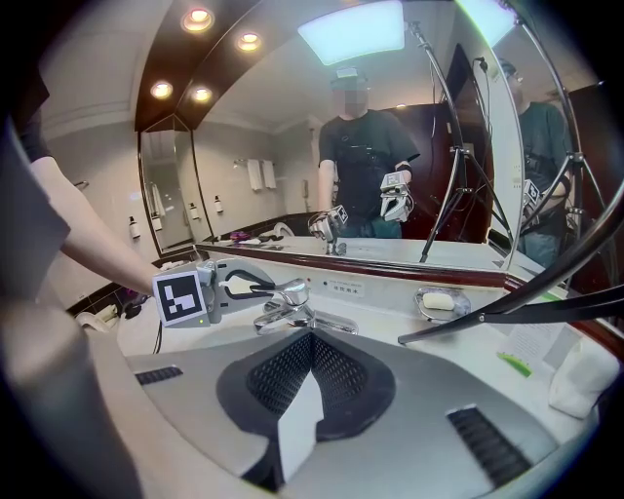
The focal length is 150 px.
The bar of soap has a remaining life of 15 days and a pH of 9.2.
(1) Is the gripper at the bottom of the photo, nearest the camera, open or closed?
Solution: Open slightly
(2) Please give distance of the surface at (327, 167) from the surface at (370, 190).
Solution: 28.0 centimetres
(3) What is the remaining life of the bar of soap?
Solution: 15 days
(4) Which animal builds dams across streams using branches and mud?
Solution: The beaver
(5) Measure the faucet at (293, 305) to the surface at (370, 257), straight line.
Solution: 45.5 centimetres
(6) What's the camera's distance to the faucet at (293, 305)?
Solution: 29.9 centimetres
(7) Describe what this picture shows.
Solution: A wide-angle view of a bathroom counter with a chrome faucet and a bar of soap, with a gripper in the foreground and a person reflected in the large mirror.
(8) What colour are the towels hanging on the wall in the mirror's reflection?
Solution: The hanging towels are white.
